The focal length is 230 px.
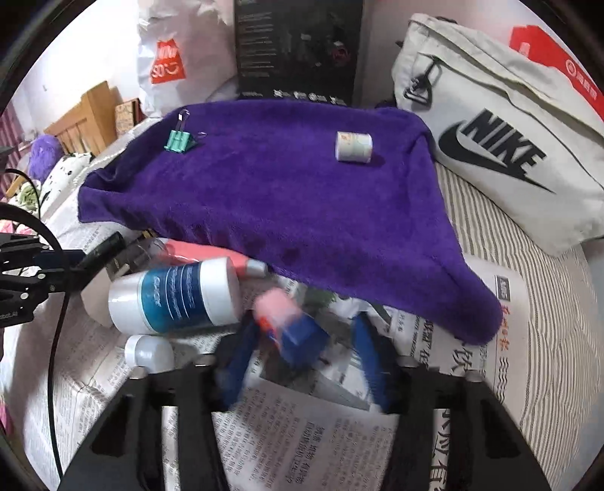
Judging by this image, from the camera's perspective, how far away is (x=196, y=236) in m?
0.14

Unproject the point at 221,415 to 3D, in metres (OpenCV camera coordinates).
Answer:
(-0.044, 0.081, 0.093)

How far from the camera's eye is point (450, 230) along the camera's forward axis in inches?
4.75

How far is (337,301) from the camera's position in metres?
0.14

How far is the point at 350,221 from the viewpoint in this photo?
0.17 meters

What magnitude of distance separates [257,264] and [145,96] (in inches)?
18.94

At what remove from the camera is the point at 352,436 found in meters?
0.09

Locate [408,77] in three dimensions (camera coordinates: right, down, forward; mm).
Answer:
(122, -216, 198)

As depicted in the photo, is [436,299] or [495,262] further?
[495,262]

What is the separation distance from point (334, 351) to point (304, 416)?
39mm

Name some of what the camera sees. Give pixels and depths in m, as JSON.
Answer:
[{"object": "bottle", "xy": [177, 293], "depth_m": 0.098}, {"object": "small white cap", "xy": [147, 351], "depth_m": 0.092}, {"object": "pink tube", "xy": [200, 251], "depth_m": 0.139}]

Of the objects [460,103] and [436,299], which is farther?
[460,103]

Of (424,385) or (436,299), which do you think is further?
(436,299)

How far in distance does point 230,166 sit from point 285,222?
0.321ft

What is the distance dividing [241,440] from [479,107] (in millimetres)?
330

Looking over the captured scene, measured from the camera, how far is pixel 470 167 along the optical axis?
0.20 m

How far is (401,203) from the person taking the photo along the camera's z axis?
17.8 centimetres

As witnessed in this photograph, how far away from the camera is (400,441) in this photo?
0.04m
